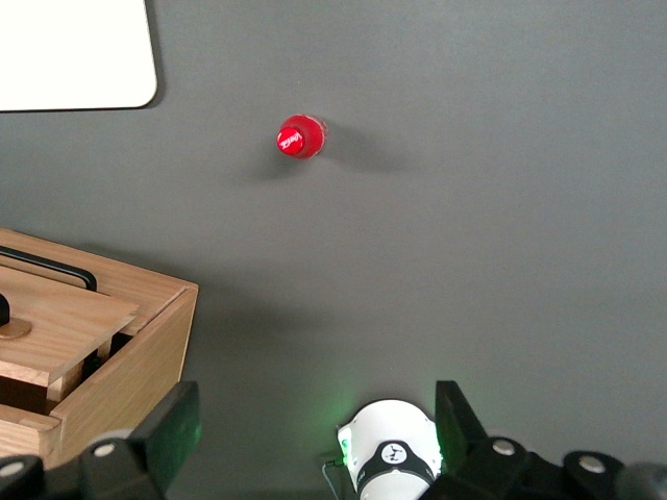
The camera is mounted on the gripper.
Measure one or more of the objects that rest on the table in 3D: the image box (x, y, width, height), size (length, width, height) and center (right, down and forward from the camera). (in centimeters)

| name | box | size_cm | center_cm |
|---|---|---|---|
| red bottle | [276, 115, 51, 44] | [4.9, 4.7, 12.8] | [-3.4, -14.2, 49.8] |

